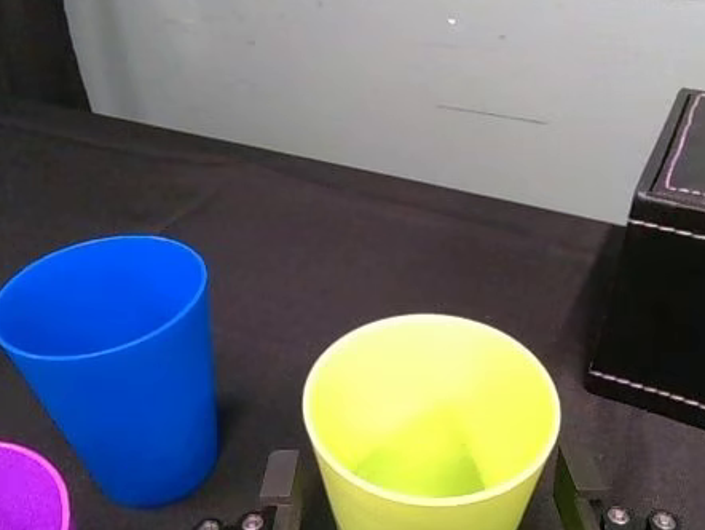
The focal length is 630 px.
The estimated depth of the blue cup at (114, 363) from the camera is 18 cm.
Between the surface at (16, 385) and the yellow-green cup at (431, 458), the lens is nearest to the yellow-green cup at (431, 458).
The estimated depth of the surface at (267, 107) from the camera is 80 cm.
Given the surface at (281, 149) and the surface at (80, 383), the farther one from the lens is the surface at (281, 149).
